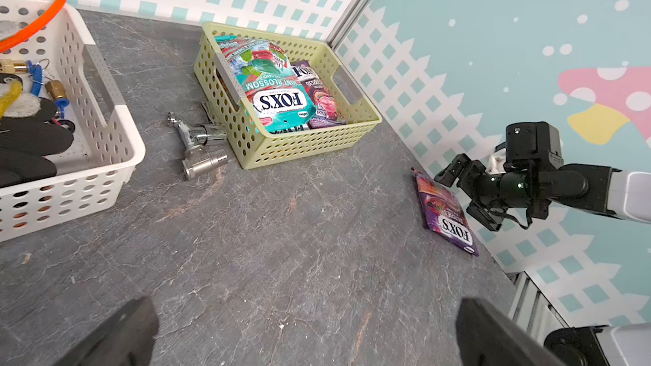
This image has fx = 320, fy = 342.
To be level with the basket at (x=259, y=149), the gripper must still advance 302 mm.
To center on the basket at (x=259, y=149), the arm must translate left.
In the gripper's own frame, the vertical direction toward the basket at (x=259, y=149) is down.
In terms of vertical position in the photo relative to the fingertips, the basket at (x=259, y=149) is further up.
